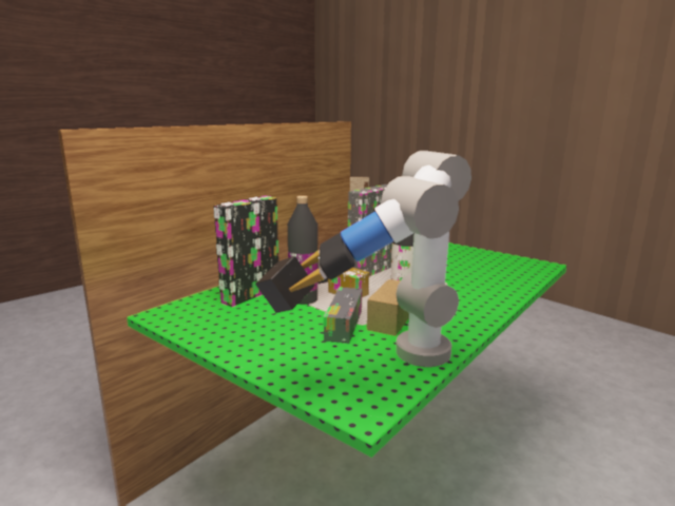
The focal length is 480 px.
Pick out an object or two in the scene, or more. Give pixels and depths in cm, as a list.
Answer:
- box (245, 247): 136.5 cm

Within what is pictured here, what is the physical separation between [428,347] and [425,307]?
117 millimetres

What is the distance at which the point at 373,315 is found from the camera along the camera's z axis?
1.213 metres

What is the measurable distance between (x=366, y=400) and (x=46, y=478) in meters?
1.524

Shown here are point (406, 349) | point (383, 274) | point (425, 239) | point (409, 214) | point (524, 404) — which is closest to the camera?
point (409, 214)

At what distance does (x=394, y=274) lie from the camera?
146.9 cm

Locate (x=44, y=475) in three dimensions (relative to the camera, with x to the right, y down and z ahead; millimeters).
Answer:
(-1102, 840, 1791)

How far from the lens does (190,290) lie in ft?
5.587

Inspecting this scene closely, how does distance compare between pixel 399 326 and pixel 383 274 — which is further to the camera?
pixel 383 274

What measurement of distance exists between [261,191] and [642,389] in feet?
6.908

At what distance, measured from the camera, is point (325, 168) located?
215.7 cm

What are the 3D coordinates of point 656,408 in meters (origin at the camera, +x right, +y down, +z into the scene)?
(1.491, 0.727, 2.223)

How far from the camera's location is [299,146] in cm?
199.7

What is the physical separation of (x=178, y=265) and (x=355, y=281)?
65.2cm

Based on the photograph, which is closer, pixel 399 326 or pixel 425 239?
pixel 425 239

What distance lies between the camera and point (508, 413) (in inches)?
85.69

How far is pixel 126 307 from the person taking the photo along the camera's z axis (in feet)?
4.987

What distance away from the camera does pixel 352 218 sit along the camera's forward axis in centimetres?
155.1
